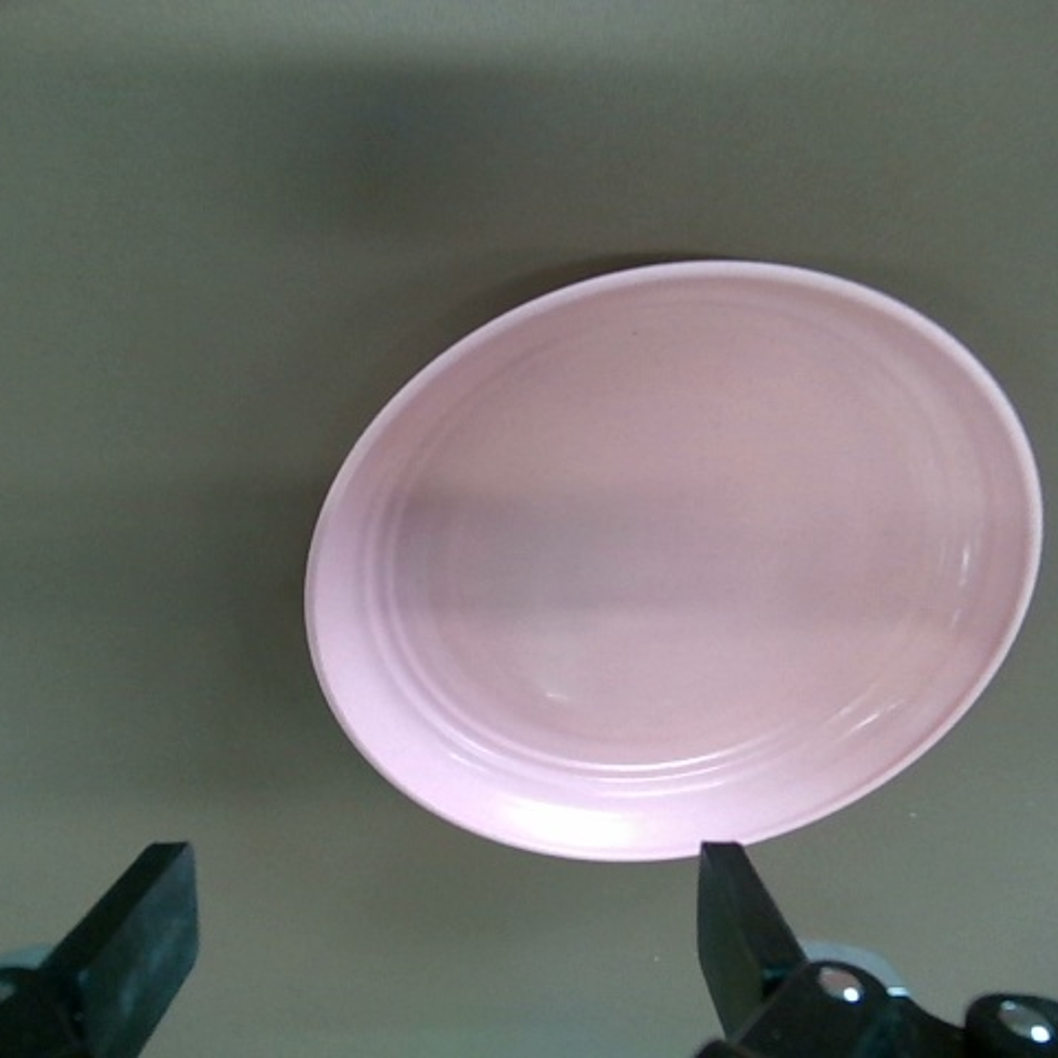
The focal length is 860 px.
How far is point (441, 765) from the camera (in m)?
0.272
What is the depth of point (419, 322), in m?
0.212
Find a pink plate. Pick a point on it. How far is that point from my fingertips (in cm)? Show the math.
Where the fingertips would meet: at (449, 861), depth: about 16.4 cm
Pink plate: at (675, 560), depth: about 25.0 cm
Ahead = object depth - fingertip depth = 25.0 - 16.4 = 8.6 cm
Right of the fingertips: about 6.1 cm
Down from the fingertips: about -5.6 cm
Total distance = sqrt(ahead^2 + right^2 + down^2) = sqrt(8.6^2 + 6.1^2 + (-5.6)^2) = 11.9 cm
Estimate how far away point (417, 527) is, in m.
0.230
